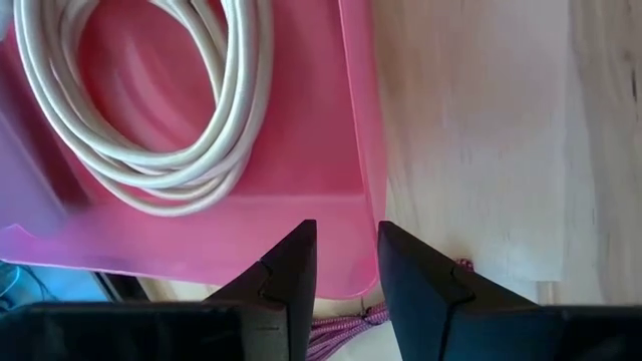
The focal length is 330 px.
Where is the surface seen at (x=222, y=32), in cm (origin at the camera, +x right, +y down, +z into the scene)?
(-4.5, -6.7, 14.4)

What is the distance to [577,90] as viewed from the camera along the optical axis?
130 millimetres

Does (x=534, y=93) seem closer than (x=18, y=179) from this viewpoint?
Yes

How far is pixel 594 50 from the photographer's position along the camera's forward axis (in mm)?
123

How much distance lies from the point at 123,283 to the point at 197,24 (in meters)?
0.244

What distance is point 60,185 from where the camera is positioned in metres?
0.244

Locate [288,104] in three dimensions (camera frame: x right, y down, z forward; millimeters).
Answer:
(-19, -42, 173)

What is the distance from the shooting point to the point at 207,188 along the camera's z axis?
18.2 centimetres

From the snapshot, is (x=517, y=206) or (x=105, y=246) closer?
(x=517, y=206)

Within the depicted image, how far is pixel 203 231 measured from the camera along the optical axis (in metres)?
0.194

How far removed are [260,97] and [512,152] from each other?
0.115 meters

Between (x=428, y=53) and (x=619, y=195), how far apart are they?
0.104m

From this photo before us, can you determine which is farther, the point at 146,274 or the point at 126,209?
the point at 126,209

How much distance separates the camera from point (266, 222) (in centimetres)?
19.1

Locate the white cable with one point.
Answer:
(150,150)

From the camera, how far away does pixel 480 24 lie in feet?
0.429

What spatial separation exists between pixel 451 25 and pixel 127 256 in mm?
204

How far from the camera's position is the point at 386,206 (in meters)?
0.180
